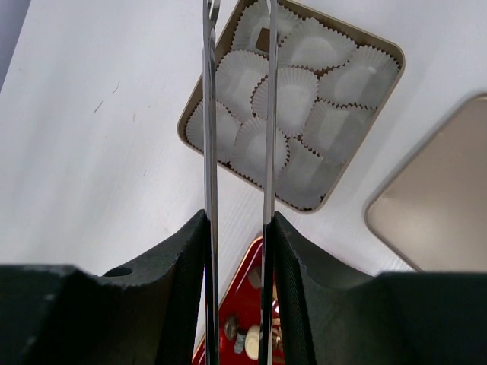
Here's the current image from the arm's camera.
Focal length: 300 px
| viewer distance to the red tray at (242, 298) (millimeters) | 374 |
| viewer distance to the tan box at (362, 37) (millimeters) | 307 |
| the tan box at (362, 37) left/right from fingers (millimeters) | right: 124 |
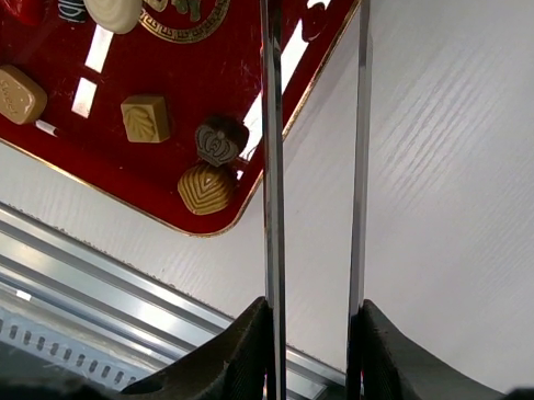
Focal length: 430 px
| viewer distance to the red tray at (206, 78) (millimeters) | 229 |
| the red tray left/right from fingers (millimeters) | left: 59 |
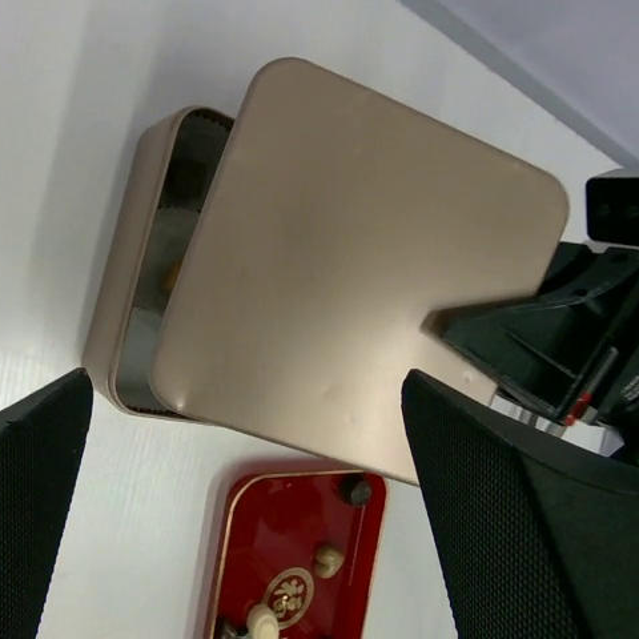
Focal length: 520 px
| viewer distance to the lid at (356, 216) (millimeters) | 260 |
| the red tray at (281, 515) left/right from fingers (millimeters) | right: 23 |
